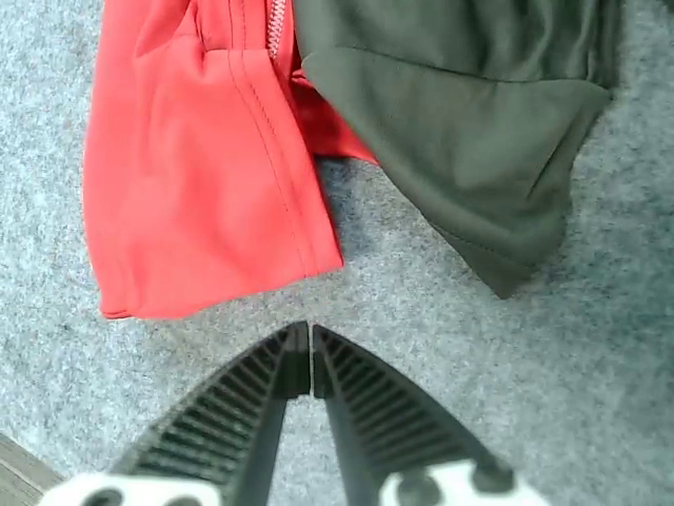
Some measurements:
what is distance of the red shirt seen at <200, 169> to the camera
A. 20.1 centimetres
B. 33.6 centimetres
A. 20.1 centimetres
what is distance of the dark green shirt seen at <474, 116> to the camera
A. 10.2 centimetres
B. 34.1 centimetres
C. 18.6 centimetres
C. 18.6 centimetres
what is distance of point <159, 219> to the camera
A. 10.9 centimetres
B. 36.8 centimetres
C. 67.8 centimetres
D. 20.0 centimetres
D. 20.0 centimetres
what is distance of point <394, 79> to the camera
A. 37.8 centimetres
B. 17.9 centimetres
B. 17.9 centimetres
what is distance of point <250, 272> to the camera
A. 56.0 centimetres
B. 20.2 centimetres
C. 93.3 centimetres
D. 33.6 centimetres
B. 20.2 centimetres
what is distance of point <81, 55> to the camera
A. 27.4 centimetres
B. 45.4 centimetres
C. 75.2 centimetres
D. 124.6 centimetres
A. 27.4 centimetres
